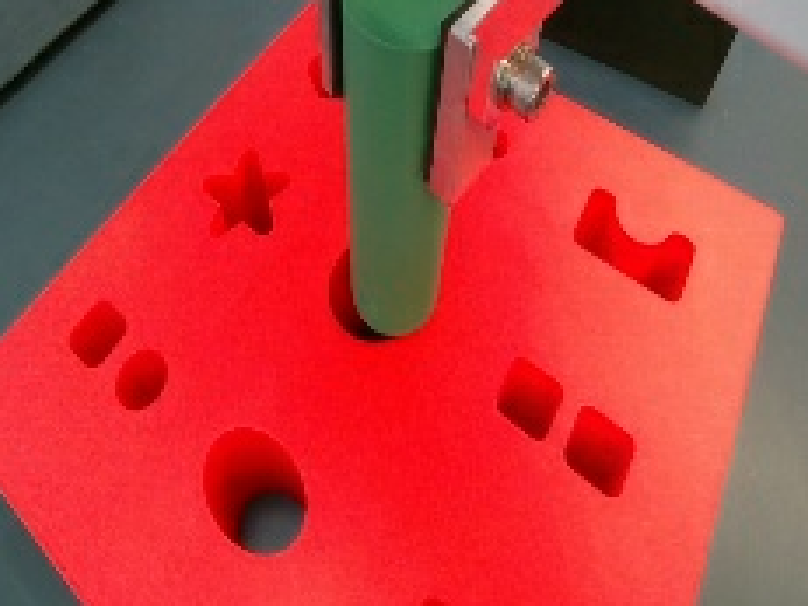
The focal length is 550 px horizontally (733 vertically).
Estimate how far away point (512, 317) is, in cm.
19.7
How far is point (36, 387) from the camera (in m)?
0.193
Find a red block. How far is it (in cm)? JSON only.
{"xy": [533, 474], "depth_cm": 17.1}
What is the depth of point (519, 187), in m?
0.225
